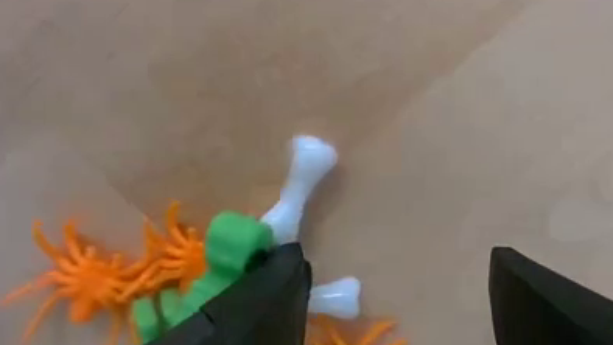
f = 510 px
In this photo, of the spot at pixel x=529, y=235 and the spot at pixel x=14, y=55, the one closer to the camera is the spot at pixel x=14, y=55.
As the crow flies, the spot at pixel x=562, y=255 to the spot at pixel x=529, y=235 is 1.2cm.
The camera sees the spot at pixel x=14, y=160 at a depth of 10.7cm.
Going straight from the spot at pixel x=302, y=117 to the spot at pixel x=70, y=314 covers 6.8cm.
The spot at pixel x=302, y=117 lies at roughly 11.0cm from the camera.
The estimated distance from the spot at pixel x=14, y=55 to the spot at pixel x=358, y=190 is 7.3cm.
